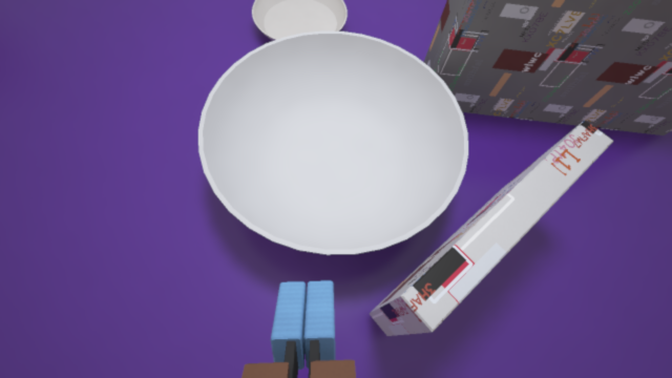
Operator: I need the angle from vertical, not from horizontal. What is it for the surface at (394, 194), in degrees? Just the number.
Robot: 57
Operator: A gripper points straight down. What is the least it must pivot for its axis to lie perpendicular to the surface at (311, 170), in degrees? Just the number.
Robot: 0
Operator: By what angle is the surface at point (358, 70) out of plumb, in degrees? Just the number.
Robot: 40
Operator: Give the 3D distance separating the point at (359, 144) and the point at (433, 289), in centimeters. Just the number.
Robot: 17
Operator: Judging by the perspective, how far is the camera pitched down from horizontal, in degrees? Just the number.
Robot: 64
